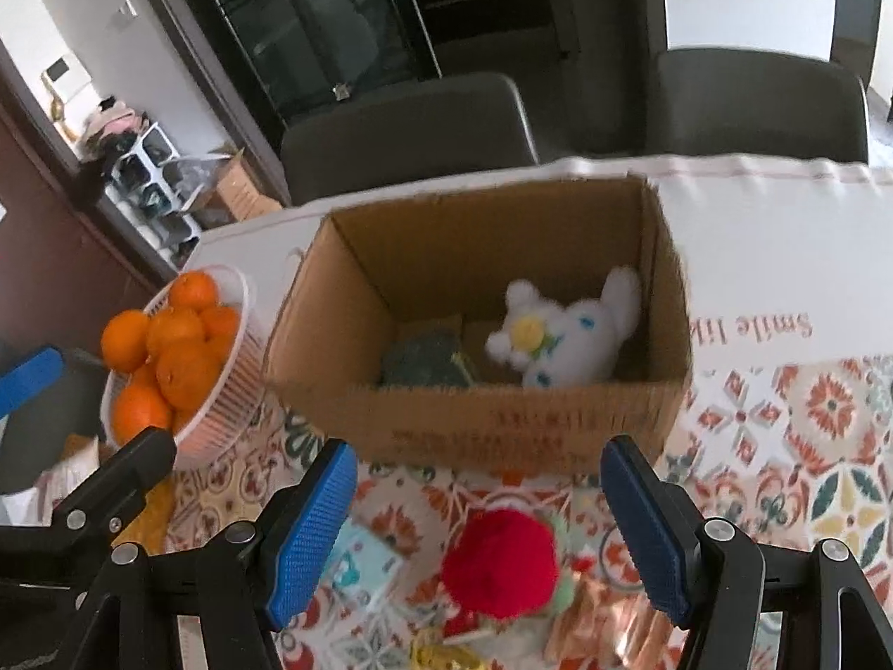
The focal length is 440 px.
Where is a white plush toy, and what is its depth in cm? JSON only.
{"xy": [558, 345], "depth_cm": 28.9}
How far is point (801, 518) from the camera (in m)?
0.232
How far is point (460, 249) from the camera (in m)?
0.318
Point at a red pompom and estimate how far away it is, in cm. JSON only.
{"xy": [499, 571], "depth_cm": 21.9}
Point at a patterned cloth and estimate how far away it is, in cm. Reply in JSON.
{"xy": [815, 450], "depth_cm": 25.4}
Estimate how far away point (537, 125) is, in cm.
185.4
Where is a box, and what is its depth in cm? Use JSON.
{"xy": [385, 269], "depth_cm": 34.8}
